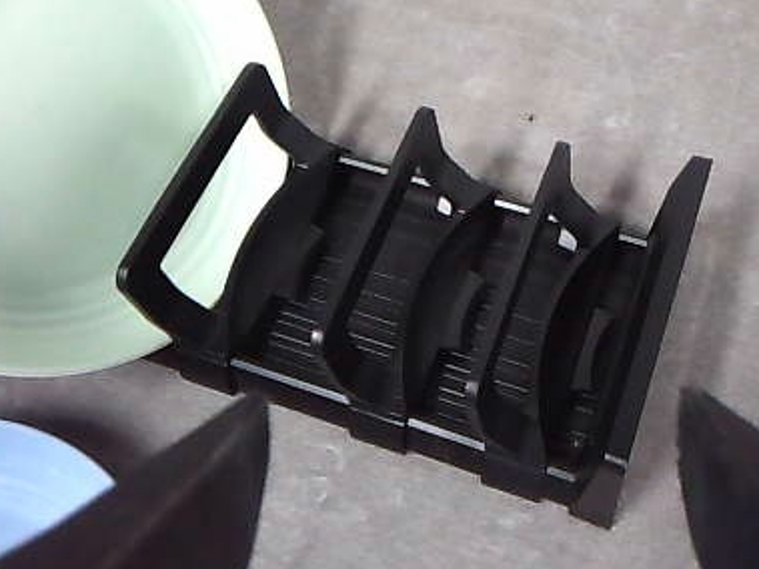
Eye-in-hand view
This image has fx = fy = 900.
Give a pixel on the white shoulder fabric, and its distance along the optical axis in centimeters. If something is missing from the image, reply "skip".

skip

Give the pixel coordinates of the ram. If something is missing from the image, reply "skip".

skip

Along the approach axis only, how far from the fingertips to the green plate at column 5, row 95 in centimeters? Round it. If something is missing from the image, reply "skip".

23 centimeters

